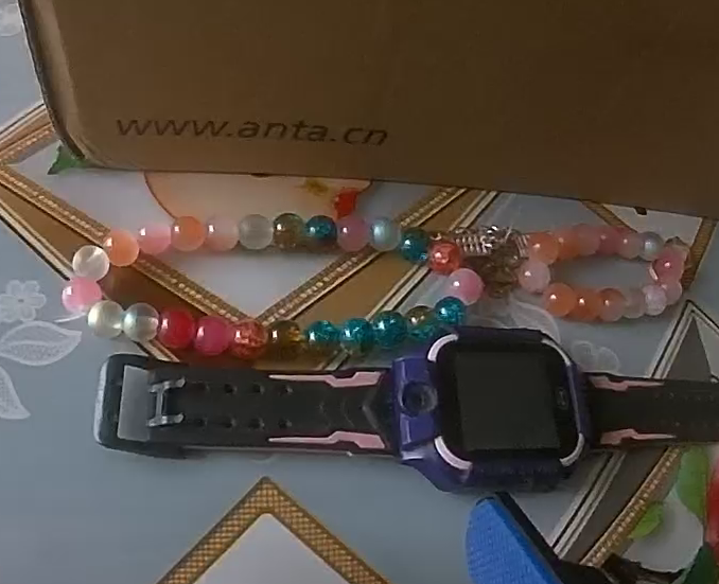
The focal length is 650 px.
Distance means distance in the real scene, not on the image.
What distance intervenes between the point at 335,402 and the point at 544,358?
0.056 metres

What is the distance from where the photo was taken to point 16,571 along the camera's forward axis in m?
0.126

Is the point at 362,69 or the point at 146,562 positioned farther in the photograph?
the point at 362,69

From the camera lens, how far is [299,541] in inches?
5.69

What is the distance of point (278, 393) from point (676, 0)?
0.490 feet

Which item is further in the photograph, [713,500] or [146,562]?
[713,500]

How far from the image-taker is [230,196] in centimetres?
18.9

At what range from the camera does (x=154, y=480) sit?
144 mm

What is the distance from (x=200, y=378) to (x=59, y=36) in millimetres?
92

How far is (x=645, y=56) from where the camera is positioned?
0.169 m

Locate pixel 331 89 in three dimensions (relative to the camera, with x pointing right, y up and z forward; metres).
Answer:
(-0.006, 0.054, 0.169)

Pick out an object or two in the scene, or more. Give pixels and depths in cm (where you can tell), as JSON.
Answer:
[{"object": "black strap", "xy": [311, 407], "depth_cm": 15.5}, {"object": "pink-orange bead bracelet", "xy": [593, 277]}, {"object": "open cardboard box", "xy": [418, 43], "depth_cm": 15.9}, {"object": "multicoloured bead bracelet", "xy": [259, 287]}]

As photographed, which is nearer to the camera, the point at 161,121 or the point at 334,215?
the point at 161,121

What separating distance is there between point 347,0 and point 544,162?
3.67 inches

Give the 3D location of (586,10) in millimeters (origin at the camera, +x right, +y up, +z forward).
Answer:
(63, 73, 153)

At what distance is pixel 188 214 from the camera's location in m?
0.183

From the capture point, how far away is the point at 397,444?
0.501 ft

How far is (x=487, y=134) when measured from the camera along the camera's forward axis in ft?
0.632
